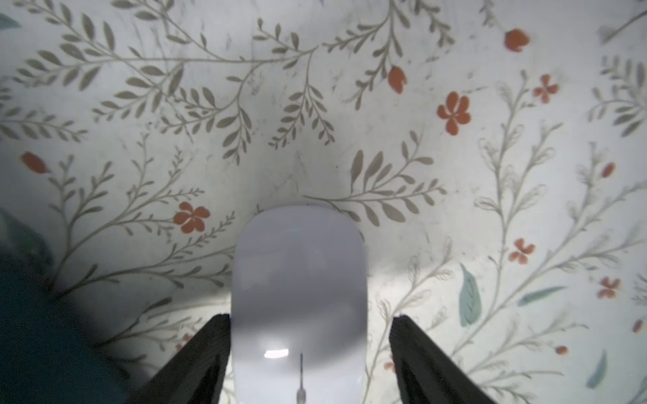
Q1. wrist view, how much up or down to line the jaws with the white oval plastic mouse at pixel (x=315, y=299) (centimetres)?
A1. 1.4 cm up.

